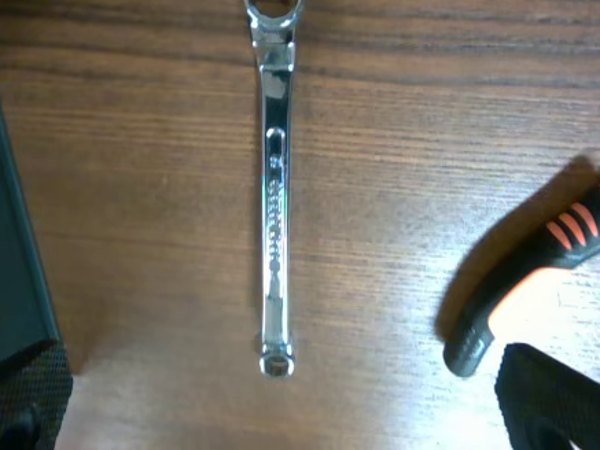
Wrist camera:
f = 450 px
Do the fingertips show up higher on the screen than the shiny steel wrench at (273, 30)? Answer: no
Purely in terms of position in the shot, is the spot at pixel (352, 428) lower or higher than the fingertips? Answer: lower
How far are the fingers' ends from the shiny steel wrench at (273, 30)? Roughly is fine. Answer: around 4 in
